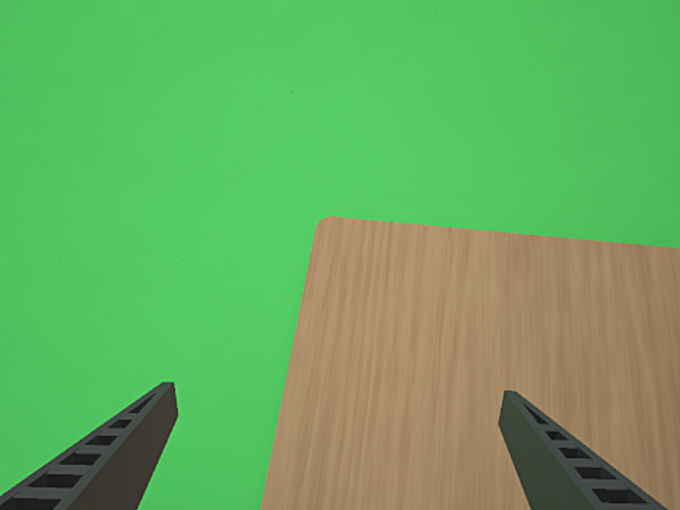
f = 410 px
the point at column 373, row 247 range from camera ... 10.0 inches
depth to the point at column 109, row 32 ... 14.2 inches
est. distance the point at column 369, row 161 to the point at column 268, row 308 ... 4.8 inches
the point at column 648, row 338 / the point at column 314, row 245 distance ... 7.6 inches
